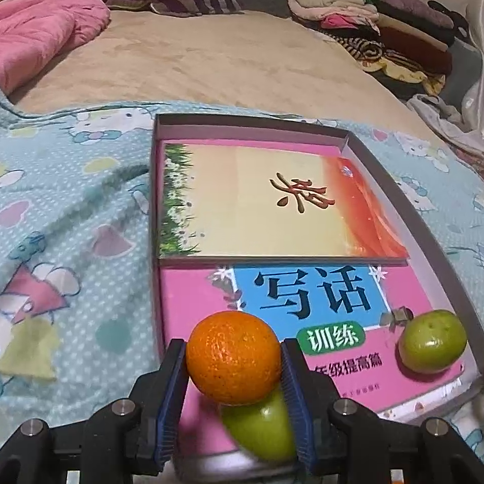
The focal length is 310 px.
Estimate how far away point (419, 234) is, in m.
0.248
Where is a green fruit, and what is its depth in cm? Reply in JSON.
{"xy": [435, 338], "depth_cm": 16.5}
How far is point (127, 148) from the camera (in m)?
0.279
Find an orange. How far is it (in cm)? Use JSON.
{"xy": [232, 350], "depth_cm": 10.6}
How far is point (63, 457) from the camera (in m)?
0.062
